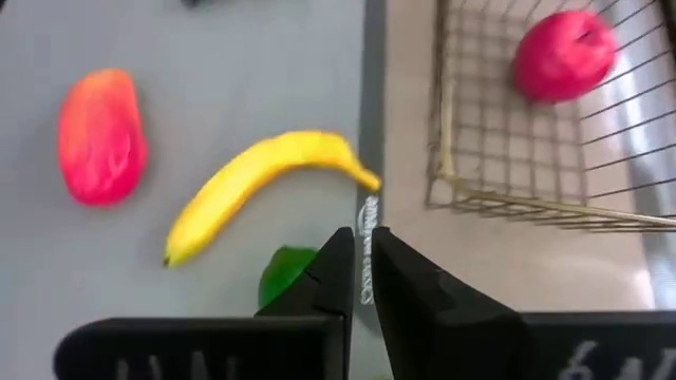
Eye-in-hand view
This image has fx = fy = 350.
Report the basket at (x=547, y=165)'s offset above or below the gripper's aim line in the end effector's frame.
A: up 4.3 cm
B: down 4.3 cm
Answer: B
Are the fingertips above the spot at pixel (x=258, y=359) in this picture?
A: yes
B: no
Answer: A
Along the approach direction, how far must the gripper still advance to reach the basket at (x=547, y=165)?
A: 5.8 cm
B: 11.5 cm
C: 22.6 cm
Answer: C
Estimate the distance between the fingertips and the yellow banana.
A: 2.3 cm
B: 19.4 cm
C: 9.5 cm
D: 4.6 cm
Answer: B
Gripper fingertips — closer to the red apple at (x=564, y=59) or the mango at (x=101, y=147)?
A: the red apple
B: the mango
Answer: B
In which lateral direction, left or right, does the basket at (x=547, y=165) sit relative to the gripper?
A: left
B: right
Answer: B
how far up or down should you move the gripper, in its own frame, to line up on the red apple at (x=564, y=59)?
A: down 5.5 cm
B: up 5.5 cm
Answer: B
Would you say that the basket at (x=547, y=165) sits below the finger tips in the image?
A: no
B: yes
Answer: A
